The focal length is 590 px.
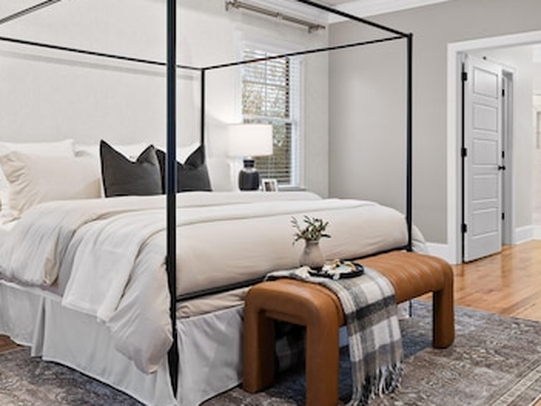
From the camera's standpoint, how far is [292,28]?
19.8 feet

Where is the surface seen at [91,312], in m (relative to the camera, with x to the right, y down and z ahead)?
(-0.74, 0.45, 2.50)

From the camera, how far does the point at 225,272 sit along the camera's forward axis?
254cm

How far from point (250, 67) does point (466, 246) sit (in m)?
2.73

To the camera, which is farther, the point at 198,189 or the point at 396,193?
the point at 396,193

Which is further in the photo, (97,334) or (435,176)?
(435,176)

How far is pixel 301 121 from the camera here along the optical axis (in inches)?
243

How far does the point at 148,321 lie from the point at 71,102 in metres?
2.56

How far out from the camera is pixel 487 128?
19.7 feet

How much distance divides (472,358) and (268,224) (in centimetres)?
124

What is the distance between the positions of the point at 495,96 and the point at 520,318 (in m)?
3.19

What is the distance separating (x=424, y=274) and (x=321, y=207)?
0.79 m

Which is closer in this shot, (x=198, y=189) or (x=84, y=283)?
(x=84, y=283)

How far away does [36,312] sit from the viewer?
3112 millimetres

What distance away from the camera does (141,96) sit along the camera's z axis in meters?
4.71

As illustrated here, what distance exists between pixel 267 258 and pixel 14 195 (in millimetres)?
1731

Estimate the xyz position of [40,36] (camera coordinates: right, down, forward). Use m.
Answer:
(-1.61, -1.17, 4.10)

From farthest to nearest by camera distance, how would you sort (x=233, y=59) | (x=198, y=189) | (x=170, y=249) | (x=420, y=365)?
(x=233, y=59), (x=198, y=189), (x=420, y=365), (x=170, y=249)

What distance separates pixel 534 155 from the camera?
8051 millimetres

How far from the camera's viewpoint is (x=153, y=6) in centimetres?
475

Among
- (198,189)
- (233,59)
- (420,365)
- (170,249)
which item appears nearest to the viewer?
(170,249)

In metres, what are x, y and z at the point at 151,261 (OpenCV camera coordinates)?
(-0.46, 0.22, 2.33)

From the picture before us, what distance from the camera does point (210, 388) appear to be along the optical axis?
2522 mm
